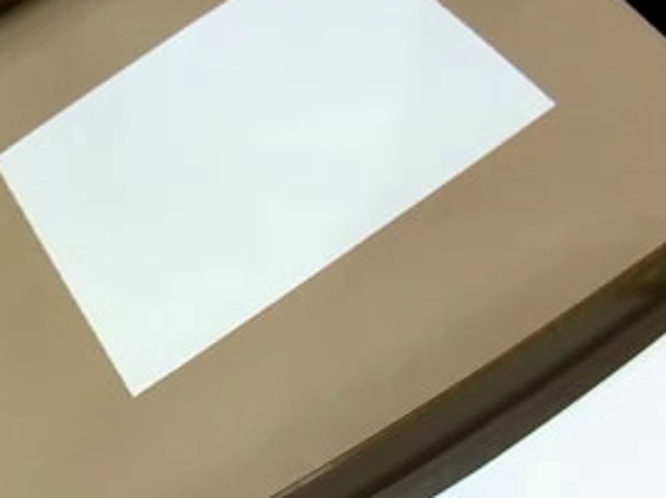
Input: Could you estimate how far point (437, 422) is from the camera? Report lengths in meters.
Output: That's 0.419 m.
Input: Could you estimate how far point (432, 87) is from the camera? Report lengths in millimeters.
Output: 534 mm or so.
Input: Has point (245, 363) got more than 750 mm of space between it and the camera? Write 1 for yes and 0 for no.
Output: 0
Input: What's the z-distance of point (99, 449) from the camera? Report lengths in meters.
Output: The camera is 0.457 m from point (99, 449).
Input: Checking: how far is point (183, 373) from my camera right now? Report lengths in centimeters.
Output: Roughly 47.1 cm.
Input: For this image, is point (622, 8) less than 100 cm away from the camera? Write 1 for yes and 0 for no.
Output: 1
